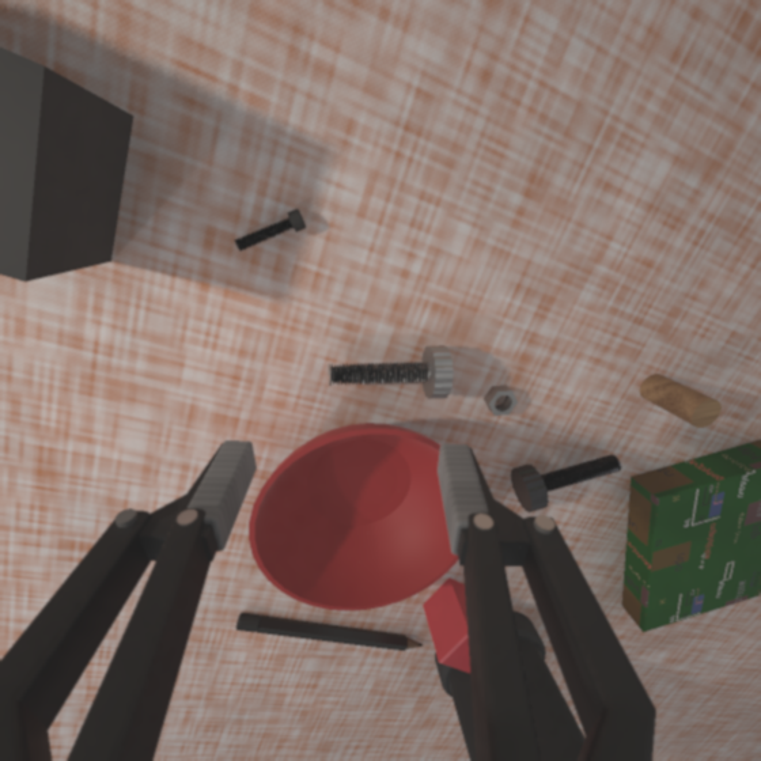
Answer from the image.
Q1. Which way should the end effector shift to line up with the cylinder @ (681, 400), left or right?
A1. Right.

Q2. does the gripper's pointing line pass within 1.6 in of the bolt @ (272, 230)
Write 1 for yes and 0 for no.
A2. 0

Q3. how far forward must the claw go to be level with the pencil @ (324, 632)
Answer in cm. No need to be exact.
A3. 6 cm.

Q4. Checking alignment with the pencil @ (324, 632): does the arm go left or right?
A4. Left.

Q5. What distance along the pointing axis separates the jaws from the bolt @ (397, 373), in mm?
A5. 81 mm.

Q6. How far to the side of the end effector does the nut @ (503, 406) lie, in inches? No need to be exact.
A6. 3 in right.

